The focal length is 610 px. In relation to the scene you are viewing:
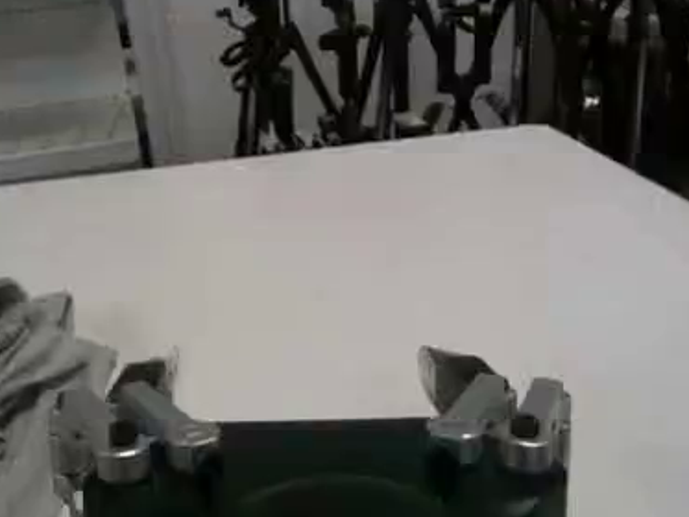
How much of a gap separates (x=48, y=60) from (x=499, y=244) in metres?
1.193

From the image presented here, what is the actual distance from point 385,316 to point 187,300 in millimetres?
133

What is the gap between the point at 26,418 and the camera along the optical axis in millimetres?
299

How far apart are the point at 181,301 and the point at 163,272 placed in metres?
0.051

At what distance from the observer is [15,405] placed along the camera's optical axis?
0.303 meters

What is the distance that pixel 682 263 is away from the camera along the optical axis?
0.412m

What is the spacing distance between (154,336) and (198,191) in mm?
258

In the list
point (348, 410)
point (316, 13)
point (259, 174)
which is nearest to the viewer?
point (348, 410)

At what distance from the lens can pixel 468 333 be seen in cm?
35.6

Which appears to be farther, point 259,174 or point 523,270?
point 259,174

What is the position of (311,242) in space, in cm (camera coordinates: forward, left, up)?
(47.4, 2.7, 1.2)

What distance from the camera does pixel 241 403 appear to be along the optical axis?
1.015 feet

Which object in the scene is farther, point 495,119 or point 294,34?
point 495,119

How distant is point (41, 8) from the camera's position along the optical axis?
122.8 centimetres

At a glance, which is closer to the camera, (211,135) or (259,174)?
(259,174)

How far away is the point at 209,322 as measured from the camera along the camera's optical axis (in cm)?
37.9

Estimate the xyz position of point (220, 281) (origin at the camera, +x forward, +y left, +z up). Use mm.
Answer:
(426, 88, -16)

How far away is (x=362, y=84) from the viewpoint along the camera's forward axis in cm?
123.6

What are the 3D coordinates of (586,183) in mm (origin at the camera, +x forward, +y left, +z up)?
(544, -207, 65)

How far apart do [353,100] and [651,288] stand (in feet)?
2.996

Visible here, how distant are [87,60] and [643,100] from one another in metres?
1.181

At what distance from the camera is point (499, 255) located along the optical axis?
17.20 inches

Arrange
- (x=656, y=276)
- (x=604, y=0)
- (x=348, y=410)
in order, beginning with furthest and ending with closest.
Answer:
(x=604, y=0), (x=656, y=276), (x=348, y=410)
